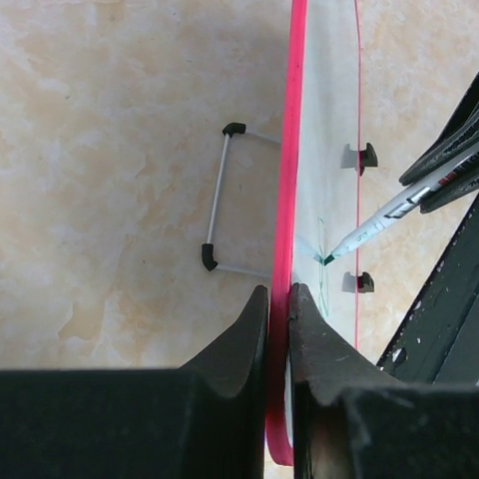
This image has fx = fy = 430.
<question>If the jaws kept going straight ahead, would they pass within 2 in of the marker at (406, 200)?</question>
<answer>no</answer>
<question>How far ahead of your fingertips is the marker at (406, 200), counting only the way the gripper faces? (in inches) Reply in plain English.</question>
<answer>In the gripper's forward direction, the gap from the tips to the marker at (406, 200) measures 2.5 in.</answer>
